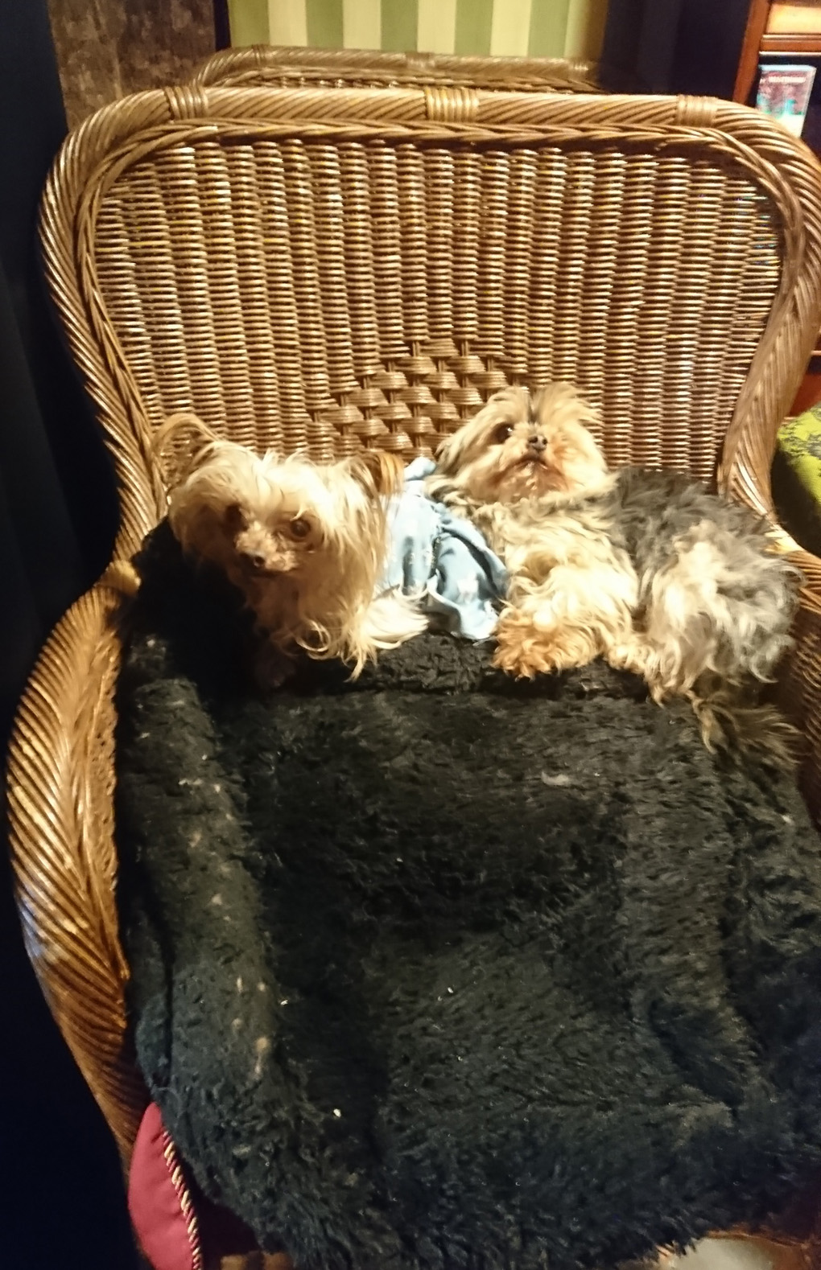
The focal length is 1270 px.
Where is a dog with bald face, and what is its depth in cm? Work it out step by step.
Position in the image: (294, 545)
Edges: (169, 423), (395, 644)
Span in the image = sqrt((395 - 169)**2 + (644 - 423)**2) = 316 px
Physical span ~ 24.2 cm
Depth = focal length * physical span / span in the image = 1270 * 24.2 / 316 = 97.3 cm
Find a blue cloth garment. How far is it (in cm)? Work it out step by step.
Position in the image: (443, 561)
Edges: (406, 470), (487, 638)
Span in the image = sqrt((487 - 406)**2 + (638 - 470)**2) = 187 px
Physical span ~ 15.5 cm
Depth = focal length * physical span / span in the image = 1270 * 15.5 / 187 = 105.3 cm
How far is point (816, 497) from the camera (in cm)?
125.7
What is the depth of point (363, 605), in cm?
100.9
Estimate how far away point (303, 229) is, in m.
1.031
